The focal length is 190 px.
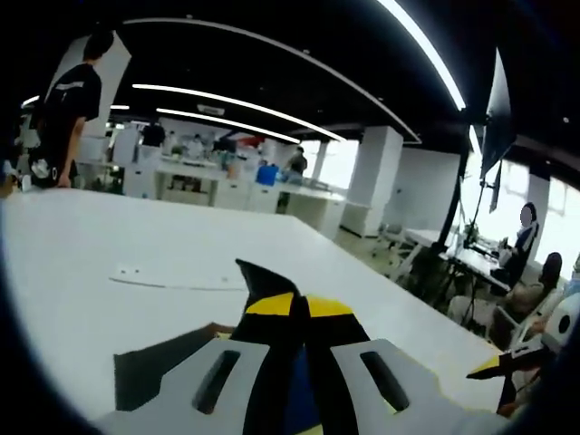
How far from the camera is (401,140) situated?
396.4cm

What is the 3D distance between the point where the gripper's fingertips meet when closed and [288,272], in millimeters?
377

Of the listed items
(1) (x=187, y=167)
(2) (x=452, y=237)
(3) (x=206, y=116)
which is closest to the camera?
(2) (x=452, y=237)

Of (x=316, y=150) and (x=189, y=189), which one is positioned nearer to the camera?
(x=189, y=189)

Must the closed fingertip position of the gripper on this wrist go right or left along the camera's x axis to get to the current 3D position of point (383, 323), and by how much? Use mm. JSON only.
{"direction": "right", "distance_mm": 191}

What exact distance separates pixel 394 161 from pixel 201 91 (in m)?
4.910

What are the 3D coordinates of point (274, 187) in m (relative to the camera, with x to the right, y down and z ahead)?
(-0.314, -0.354, 2.570)

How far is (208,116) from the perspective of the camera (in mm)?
4985

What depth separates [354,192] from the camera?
426.9cm

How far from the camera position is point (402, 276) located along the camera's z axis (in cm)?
204.8

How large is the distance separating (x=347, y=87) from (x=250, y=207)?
2.704 m

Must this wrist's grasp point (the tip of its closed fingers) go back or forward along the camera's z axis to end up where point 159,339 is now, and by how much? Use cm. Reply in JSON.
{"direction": "forward", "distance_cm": 4.8}

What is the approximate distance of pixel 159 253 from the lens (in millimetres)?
376

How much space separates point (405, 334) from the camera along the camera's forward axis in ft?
0.983

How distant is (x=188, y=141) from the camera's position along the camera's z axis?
446.0cm

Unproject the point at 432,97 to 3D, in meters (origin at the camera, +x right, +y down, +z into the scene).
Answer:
(2.199, -1.883, 2.112)

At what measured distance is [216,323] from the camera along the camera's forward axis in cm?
25.3

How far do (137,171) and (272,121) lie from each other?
4.854 metres

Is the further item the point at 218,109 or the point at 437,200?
the point at 218,109

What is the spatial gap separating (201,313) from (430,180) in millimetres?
4858

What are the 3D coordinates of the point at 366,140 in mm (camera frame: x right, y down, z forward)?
(1653, -1731, 4166)

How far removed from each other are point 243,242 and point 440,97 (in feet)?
11.241

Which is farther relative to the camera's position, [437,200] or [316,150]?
[316,150]

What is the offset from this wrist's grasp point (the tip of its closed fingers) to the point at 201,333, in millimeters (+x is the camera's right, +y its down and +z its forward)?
(-141, 129, 97)

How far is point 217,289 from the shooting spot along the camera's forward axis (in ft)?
1.108

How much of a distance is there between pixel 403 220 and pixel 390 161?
4.640 ft

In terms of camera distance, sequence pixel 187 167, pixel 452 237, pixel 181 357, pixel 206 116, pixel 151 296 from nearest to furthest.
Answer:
pixel 181 357 < pixel 151 296 < pixel 452 237 < pixel 187 167 < pixel 206 116
